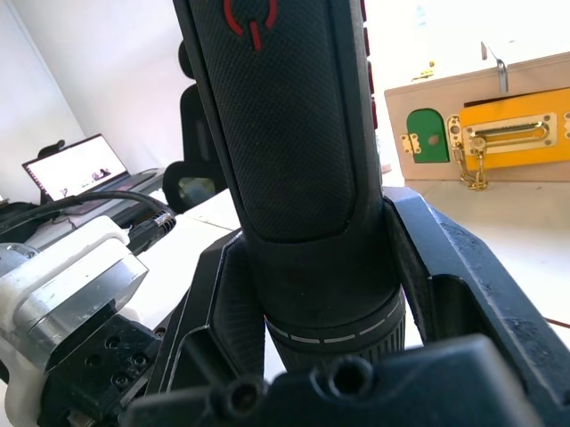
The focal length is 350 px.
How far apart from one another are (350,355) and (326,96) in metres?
0.059

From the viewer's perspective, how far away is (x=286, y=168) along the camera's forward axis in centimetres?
6.5

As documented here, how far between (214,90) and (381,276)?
0.052 m

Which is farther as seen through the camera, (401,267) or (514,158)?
(514,158)

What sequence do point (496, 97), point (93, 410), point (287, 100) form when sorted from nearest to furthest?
point (287, 100) < point (93, 410) < point (496, 97)

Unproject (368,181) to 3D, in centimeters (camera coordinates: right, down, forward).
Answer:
(1.6, -0.6, 6.9)

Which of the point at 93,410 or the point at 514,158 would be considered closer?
the point at 93,410

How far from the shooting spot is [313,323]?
0.258 feet

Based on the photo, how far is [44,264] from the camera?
0.106 meters

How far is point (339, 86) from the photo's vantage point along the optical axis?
6.0 centimetres

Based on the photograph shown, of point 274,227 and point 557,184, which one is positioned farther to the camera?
point 557,184

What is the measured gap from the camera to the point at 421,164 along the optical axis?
40.7 centimetres

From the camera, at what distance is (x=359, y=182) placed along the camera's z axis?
0.221ft

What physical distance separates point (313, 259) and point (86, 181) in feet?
4.914

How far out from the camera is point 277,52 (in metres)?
0.058

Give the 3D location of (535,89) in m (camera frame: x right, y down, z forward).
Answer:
(0.215, -0.104, 0.296)

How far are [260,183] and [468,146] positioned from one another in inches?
13.40

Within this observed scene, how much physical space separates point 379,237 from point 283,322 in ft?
0.099

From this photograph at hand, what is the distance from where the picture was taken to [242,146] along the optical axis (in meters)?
0.066

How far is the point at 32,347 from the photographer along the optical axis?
10.5 cm

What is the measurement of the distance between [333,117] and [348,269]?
31 millimetres

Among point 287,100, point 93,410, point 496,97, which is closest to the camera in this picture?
point 287,100

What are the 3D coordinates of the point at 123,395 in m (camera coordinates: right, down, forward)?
(-0.057, 0.065, 0.121)
